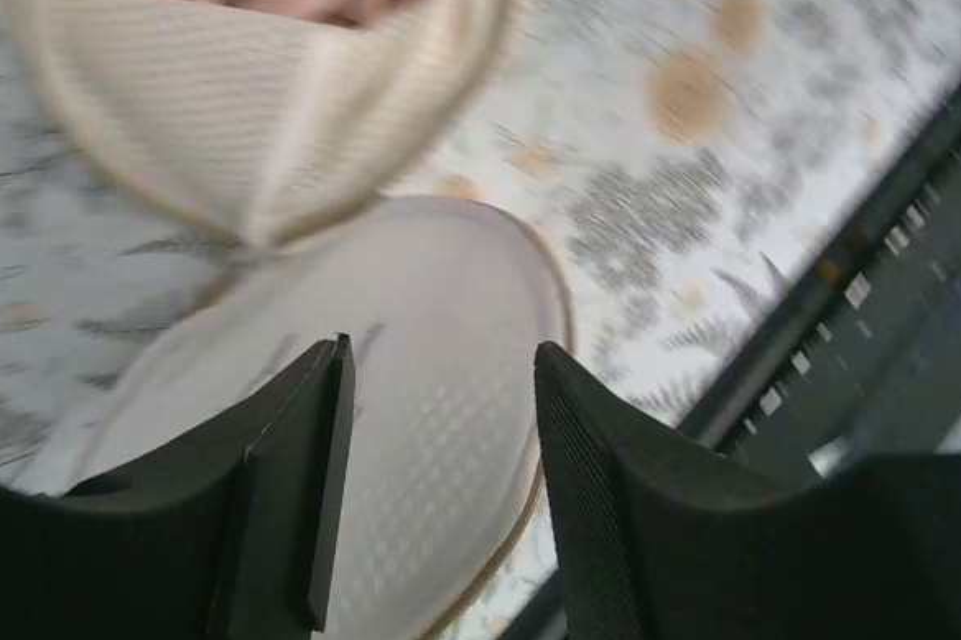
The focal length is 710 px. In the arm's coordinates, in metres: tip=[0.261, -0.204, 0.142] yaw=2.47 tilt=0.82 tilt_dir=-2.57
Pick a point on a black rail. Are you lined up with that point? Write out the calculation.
Black rail: at (848, 249)
Spot straight below the gripper: (334, 273)
Offset right in the image: about 0.260 m
Offset up in the image: about 0.001 m
Image right, in the arm's axes = (cos(yaw), sin(yaw)) = (cos(2.47), sin(2.47)) = (-0.783, 0.622)
Image up, in the arm's axes = (-sin(yaw), cos(yaw)) = (-0.622, -0.783)
Move = offset right * image right + offset up * image up = 0.260 * (-0.783, 0.622) + 0.001 * (-0.622, -0.783) = (-0.204, 0.161) m
New position = tip + move = (0.261, -0.204) + (-0.204, 0.161) = (0.057, -0.043) m
Length of the move = sqrt((-0.204)^2 + 0.161^2) = 0.260 m
Lined up (within 0.02 m)? 0.260 >= 0.02, so no
